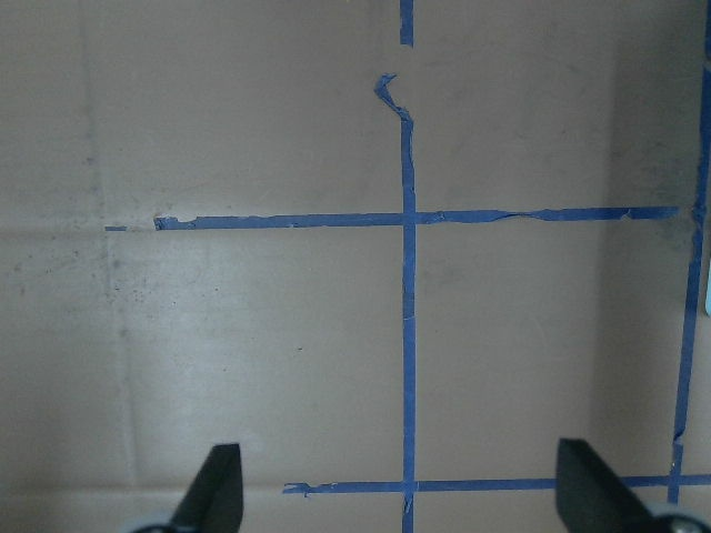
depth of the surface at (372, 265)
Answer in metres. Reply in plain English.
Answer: The distance between the lens and the surface at (372, 265) is 0.430 metres.
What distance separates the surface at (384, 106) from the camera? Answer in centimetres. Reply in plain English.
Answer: The camera is separated from the surface at (384, 106) by 40.8 centimetres.
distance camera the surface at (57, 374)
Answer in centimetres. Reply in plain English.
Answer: From the viewpoint of this photo, the surface at (57, 374) is 44.7 centimetres away.
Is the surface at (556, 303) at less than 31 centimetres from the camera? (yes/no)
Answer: No
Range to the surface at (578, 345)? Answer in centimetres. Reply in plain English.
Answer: The estimated depth of the surface at (578, 345) from the camera is 44.2 centimetres.
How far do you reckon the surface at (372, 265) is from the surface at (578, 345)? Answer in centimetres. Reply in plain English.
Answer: The surface at (372, 265) and the surface at (578, 345) are 19.0 centimetres apart.
